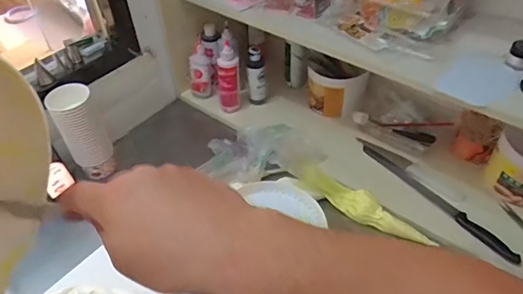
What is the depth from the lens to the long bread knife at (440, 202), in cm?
81.9
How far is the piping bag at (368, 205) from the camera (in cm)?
79.8
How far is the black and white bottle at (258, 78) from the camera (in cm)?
100.7
